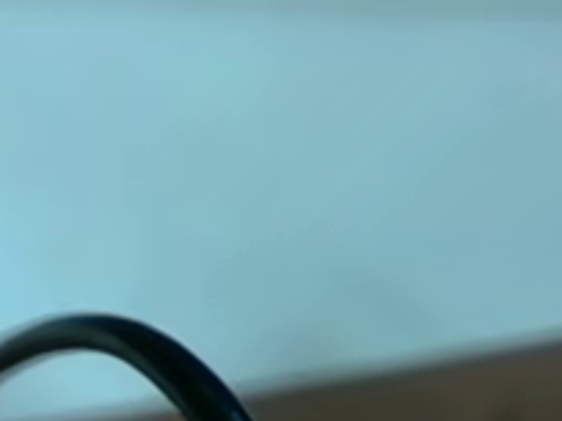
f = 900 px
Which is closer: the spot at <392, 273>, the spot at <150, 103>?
spot at <150, 103>
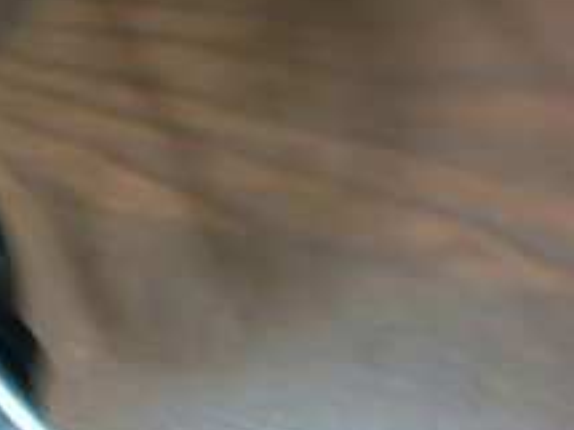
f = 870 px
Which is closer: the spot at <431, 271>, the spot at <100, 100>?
spot at <431, 271>
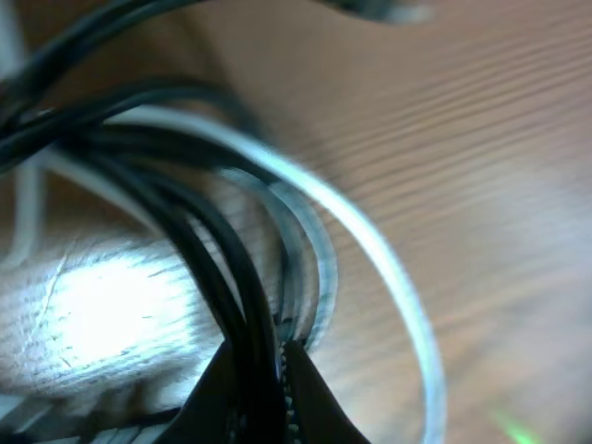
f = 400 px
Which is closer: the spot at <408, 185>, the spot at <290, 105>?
spot at <290, 105>
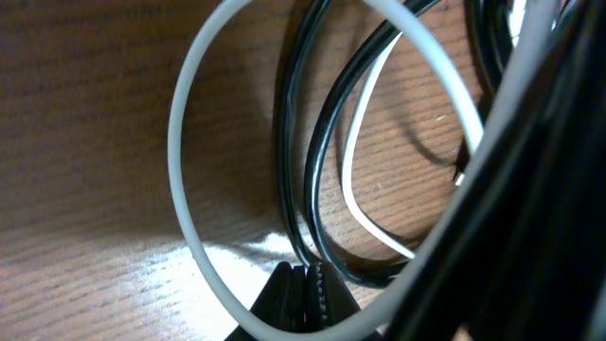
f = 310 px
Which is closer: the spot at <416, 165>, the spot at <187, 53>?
spot at <187, 53>
